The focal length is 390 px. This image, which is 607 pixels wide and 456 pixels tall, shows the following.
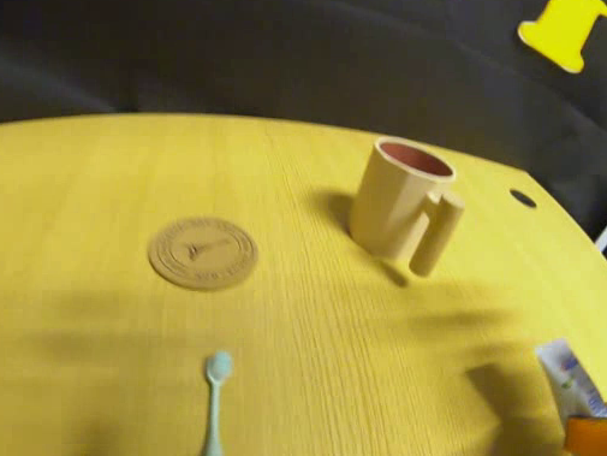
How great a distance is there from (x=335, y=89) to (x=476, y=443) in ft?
1.732

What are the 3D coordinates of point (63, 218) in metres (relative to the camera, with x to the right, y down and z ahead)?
(-0.217, -0.019, 0.306)

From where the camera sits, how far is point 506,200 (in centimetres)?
58.3

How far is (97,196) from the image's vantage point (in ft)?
1.128

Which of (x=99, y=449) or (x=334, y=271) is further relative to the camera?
(x=334, y=271)

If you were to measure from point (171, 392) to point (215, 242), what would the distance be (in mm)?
157

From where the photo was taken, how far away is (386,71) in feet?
1.746

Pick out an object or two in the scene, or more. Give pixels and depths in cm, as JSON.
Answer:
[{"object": "coaster", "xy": [204, 253], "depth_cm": 30.8}]

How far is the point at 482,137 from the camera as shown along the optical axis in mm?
643

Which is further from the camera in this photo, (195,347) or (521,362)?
(521,362)

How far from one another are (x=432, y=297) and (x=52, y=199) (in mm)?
378

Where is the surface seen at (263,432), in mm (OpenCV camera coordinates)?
(-17, 132, 193)

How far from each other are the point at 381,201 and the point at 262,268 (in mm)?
124

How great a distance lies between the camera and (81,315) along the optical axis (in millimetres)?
226

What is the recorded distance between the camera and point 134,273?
271mm

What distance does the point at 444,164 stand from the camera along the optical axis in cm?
34.0

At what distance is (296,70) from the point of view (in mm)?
519

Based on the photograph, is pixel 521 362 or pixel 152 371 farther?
pixel 521 362
